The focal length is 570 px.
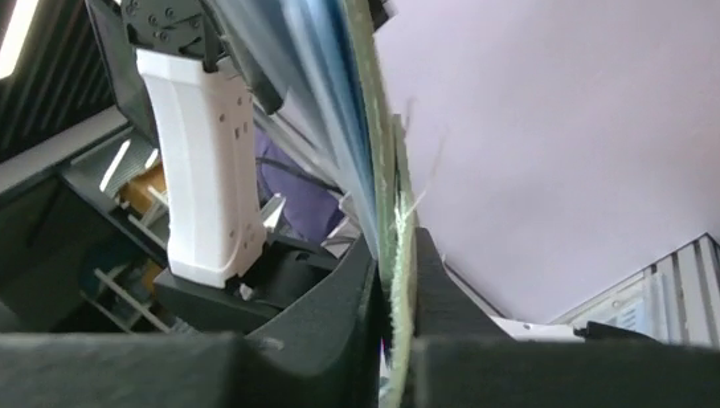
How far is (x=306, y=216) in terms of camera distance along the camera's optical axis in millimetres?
771

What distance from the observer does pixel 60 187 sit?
14.819 feet

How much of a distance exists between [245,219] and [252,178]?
31 millimetres

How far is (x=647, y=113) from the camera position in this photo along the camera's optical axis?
580mm

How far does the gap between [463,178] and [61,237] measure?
446.7cm

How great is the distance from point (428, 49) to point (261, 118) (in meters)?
0.238

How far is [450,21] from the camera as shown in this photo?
2.008 feet

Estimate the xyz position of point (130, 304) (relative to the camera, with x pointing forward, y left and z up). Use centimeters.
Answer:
(459.5, 172.8, -75.1)

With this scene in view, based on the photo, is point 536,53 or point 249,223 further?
point 536,53

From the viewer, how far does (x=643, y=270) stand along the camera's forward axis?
2.229ft

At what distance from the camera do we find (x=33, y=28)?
3472 millimetres

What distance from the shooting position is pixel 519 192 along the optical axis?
2.273 feet

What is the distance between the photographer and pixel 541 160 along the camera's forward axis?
0.658m

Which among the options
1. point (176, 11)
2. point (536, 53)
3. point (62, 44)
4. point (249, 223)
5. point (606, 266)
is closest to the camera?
point (176, 11)

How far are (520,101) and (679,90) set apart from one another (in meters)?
0.167

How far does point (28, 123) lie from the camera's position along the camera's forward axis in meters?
4.095

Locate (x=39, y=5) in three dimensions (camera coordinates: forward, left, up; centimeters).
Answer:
(338.0, 182.3, 113.7)

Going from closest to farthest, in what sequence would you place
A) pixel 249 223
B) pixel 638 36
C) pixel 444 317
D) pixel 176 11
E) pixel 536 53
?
pixel 444 317 → pixel 176 11 → pixel 249 223 → pixel 638 36 → pixel 536 53

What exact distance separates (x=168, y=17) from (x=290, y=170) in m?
0.433

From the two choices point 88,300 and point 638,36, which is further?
point 88,300

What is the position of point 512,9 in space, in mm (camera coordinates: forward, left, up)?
(579, -162, 206)

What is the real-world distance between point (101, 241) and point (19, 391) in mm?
4983

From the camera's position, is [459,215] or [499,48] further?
[459,215]
